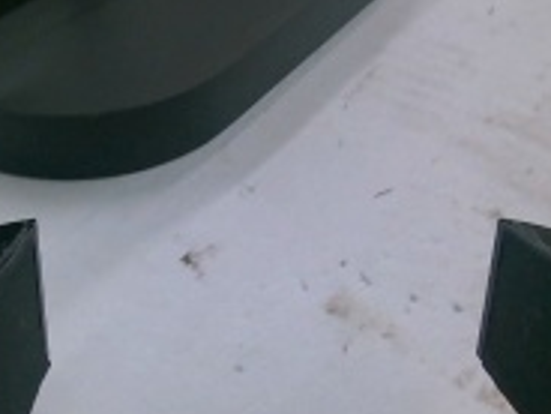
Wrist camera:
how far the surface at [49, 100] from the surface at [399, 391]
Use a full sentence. Measured in 3D, the distance from the surface at [49, 100] to the surface at [399, 391] is 181 millimetres.
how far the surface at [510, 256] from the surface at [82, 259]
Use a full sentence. Measured in 3D, the distance from the surface at [510, 256] to the surface at [82, 259] is 149 millimetres.
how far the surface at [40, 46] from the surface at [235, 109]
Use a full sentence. Measured in 3D, the distance from the surface at [40, 46] to the surface at [235, 109] is 102 millimetres.
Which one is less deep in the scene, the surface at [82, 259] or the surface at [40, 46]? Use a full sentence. Checking the surface at [82, 259] against the surface at [40, 46], the one with less depth is the surface at [82, 259].
